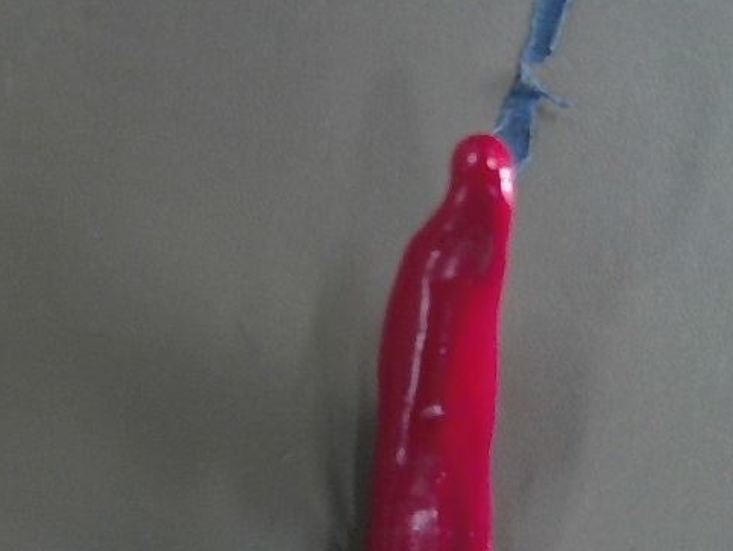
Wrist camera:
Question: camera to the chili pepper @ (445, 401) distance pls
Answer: 14.2 cm

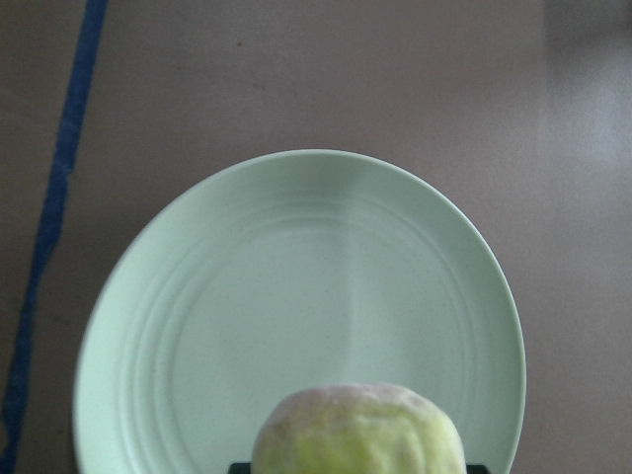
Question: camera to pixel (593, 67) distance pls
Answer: 34.7 cm

